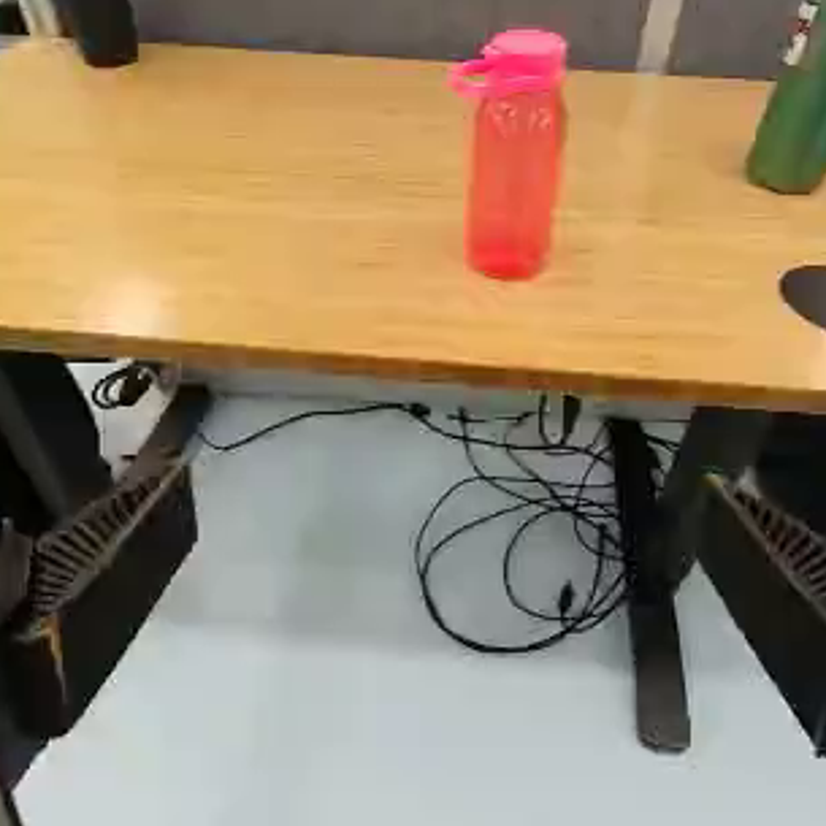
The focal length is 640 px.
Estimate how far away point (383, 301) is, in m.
0.47
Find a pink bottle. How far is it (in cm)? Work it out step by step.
Location: (513, 77)
Edge pixels: (472, 154), (561, 154)
Span in pixels = 561 − 472 = 89 px
Physical span ≈ 6.2 cm
Depth = focal length × physical span / span in pixels = 640 × 6.2 / 89 = 44.6 cm
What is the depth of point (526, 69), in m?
0.40
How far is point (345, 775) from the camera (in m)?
0.83
